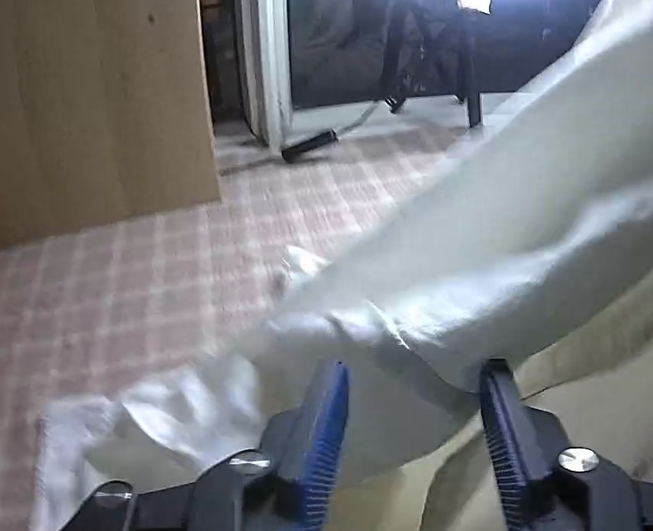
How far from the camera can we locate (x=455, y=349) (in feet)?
0.357

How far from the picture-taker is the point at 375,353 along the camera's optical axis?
12.0cm

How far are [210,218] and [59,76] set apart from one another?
0.229 m

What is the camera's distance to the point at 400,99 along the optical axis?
628 millimetres

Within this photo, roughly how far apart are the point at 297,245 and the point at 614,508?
0.382 meters

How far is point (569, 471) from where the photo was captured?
0.065m

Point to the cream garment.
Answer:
(613, 158)

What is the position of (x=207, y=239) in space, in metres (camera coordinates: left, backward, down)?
(0.116, -0.443, -0.024)

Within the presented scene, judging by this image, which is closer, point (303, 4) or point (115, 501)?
point (115, 501)

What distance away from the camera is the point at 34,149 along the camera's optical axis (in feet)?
1.407

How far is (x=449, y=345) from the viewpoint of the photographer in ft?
0.357

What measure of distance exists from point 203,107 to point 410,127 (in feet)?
0.911

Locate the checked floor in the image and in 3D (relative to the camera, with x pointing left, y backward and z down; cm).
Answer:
(132, 281), at (17.9, -40.5, 1.6)

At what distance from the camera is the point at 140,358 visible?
0.337m

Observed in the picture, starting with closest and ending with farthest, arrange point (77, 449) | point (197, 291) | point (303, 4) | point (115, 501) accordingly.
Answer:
1. point (115, 501)
2. point (77, 449)
3. point (197, 291)
4. point (303, 4)

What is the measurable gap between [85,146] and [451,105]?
1.611 feet

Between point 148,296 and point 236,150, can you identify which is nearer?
point 148,296

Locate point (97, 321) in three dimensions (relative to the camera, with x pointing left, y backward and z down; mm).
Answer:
(200, -370, 48)

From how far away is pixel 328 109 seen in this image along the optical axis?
0.612 meters
